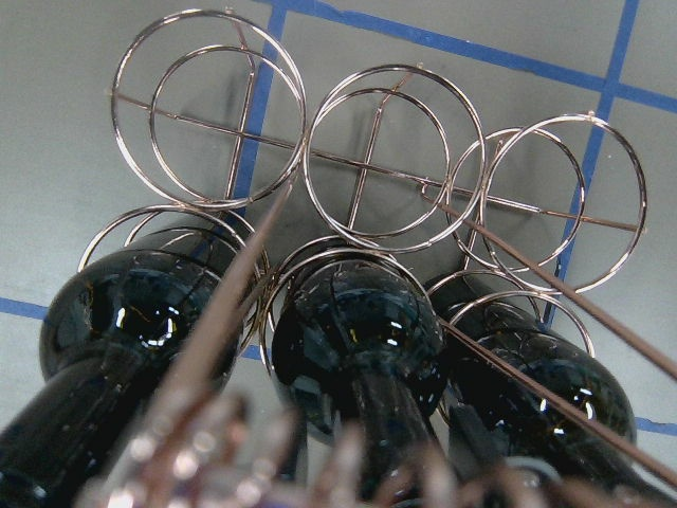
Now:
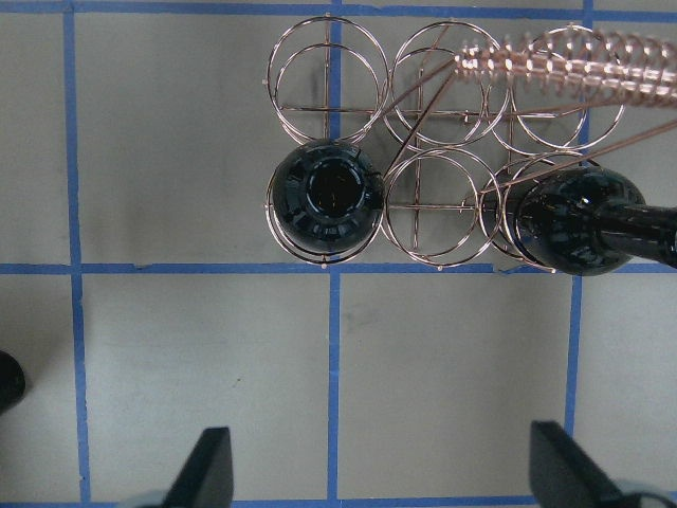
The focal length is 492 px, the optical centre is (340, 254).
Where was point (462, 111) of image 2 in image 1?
[421, 178]
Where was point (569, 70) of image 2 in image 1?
moved
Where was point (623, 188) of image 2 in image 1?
[607, 405]
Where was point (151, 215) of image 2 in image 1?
out of view
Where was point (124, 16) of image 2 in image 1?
out of view
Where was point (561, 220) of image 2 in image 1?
[504, 424]
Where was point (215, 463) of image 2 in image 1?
on the gripper
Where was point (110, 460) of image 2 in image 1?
out of view
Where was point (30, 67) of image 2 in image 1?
out of view
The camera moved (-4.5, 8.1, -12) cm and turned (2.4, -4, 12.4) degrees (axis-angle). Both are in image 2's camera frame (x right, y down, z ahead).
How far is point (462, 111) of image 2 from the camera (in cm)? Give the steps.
Same point in image 1: (421, 178)
Lens distortion: small
Corrected for the turn = (421, 178) rotated by (-2.4, 4, -12.4) degrees = (440, 179)
Disparity in y = 179 - 111 = 68 px
Pixels from centre = 179 - 254 = -75 px
Depth = (focal length * move down - pixels from centre * move ahead) / disparity = (492 * 8.1 - (-75) * (-12)) / 68 = (3985.2 - 900) / 68 = 3085.2 / 68 = 45.4 cm
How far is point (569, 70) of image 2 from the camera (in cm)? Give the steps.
Same point in image 1: it moved, so can't triangulate
Depth by eye: about 14.5 cm
